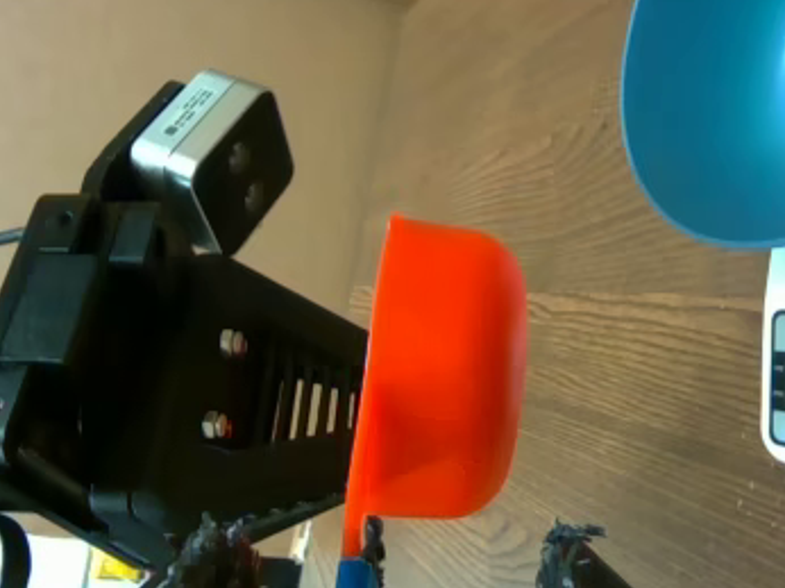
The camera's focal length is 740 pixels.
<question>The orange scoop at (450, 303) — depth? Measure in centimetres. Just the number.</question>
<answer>13.7</answer>
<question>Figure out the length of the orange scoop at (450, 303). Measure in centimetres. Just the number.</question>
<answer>5.6</answer>
